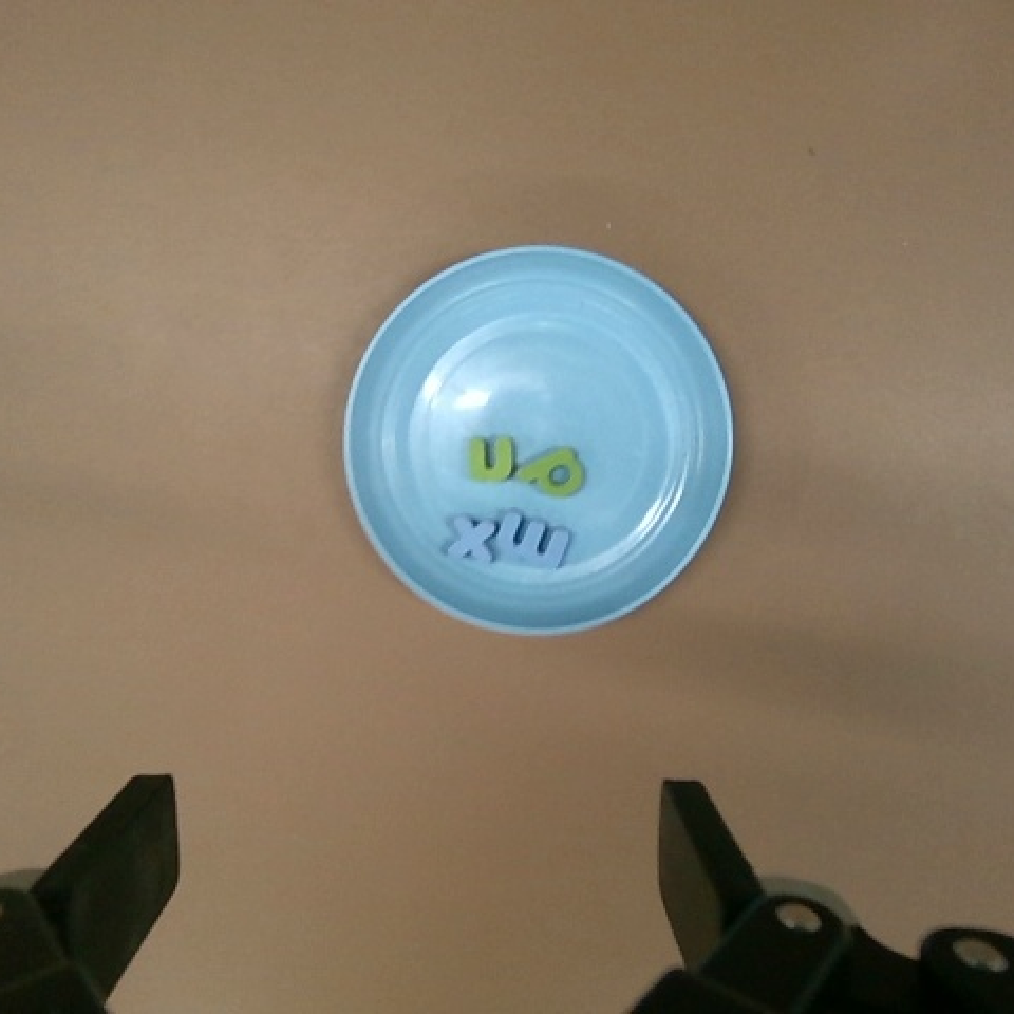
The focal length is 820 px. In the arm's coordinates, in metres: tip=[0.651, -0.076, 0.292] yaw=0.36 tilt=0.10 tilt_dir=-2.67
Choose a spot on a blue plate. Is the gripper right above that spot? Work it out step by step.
Blue plate: pixel (539, 438)
Where the gripper would land: (502, 576)
Gap right in the picture ~ 0.021 m
Gap up in the picture ~ 0.075 m
Picture right, in the arm's axes = (cos(yaw), sin(yaw)) = (cos(0.36), sin(0.36)) = (0.936, 0.352)
Picture up, in the arm's axes = (-sin(yaw), cos(yaw)) = (-0.352, 0.936)
Move = gap right * picture right + gap up * picture up = 0.021 * (0.936, 0.352) + 0.075 * (-0.352, 0.936) = (-0.007, 0.078) m
New position = tip + move = (0.651, -0.076) + (-0.007, 0.078) = (0.644, 0.002) m
Distance to move = sqrt((-0.007)**2 + 0.078**2) = 0.078 m
Lined up (within 0.02 m)? 0.078 >= 0.02, so no
